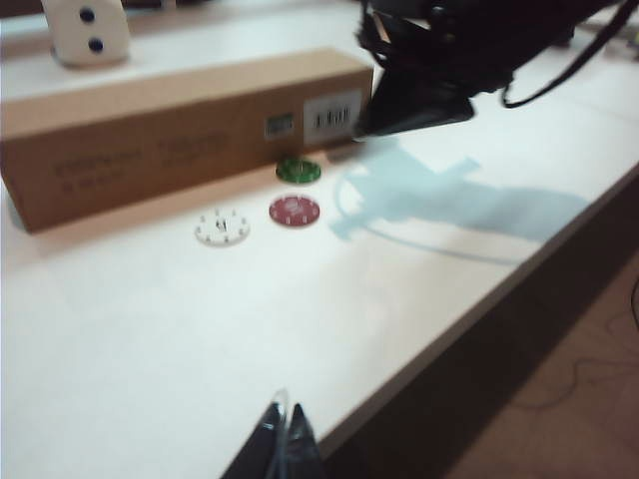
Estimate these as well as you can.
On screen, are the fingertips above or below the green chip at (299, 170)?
Below.
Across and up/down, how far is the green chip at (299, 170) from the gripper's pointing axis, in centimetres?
Left 1.8 centimetres, down 5.4 centimetres.
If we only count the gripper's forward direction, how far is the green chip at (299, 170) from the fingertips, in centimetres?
Roughly 30.0 centimetres.
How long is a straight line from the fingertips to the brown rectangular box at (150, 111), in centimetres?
Roughly 27.2 centimetres.
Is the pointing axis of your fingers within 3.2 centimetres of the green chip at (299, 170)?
No.
